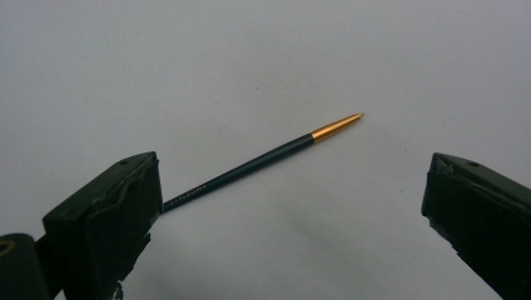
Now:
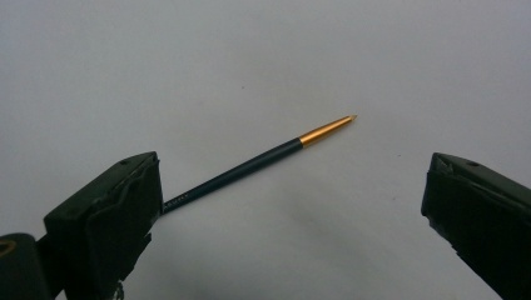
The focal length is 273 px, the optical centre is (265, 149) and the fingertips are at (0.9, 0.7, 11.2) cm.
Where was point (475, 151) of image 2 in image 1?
[475, 151]
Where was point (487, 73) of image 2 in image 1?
[486, 75]
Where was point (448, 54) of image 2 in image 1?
[449, 58]
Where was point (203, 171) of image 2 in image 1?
[205, 173]
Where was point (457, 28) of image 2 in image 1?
[457, 34]
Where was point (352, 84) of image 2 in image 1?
[359, 85]
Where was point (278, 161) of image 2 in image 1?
[287, 157]
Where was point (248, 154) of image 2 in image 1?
[259, 151]
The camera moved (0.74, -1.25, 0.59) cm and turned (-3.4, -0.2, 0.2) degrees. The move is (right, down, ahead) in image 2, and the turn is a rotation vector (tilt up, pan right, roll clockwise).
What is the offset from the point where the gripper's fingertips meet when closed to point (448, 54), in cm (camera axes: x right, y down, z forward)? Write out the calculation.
In image 1: (449, 58)
Lens distortion: small
Without the rotation = (449, 58) rotated by (3.4, 0.2, -0.2) degrees = (454, 39)
Shift in y = 39 - 54 = -15 px
Pixels from centre = 39 - 149 = -110 px
Depth = (focal length · move down - pixels from centre · move ahead) / shift = (273 · (-1.25) - (-110) · 0.59) / (-15) = (-341.25 - (-64.9)) / (-15) = -276.35 / (-15) = 18.4 cm
Right of the camera ≈ 12.5 cm
Down from the camera ≈ -6.5 cm
From the fingertips = (right, down, depth) - fingertips = (12.5, -6.5, 18.4) - (0.9, 0.7, 11.2) = (11.6, -7.2, 7.2) cm
Is that point where the fingertips would close? no
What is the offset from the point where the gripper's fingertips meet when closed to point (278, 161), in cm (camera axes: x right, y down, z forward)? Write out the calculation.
In image 1: (287, 157)
Lens distortion: small
Without the rotation = (287, 157) rotated by (3.4, 0.2, -0.2) degrees = (288, 141)
Shift in y = 141 - 161 = -20 px
Pixels from centre = 141 - 149 = -8 px
Depth = (focal length · move down - pixels from centre · move ahead) / shift = (273 · (-1.25) - (-8) · 0.59) / (-20) = (-341.25 - (-4.72)) / (-20) = -336.53 / (-20) = 16.8 cm
Right of the camera = (x - centre x) · depth / focal length = (278 - 265) · 16.8 / 273 = 0.8 cm
Down from the camera = (y - centre y) · depth / focal length = (161 - 149) · 16.8 / 273 = 0.7 cm
From the fingertips = (right, down, depth) - fingertips = (0.8, 0.7, 16.8) - (0.9, 0.7, 11.2) = (-0.1, 0.0, 5.6) cm
Is that point where the fingertips would close? no
